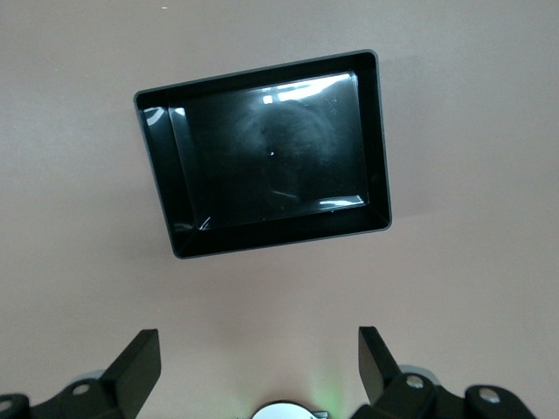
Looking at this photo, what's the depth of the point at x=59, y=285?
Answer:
~63.2cm
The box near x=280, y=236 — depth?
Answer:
~52.0cm
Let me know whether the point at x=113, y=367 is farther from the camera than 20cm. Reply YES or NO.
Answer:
NO
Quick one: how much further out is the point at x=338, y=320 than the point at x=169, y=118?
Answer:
~8.7cm
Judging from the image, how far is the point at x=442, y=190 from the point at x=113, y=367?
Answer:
~56.1cm
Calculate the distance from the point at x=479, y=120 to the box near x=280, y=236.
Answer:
~36.4cm
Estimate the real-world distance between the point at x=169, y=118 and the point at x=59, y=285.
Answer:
~38.6cm
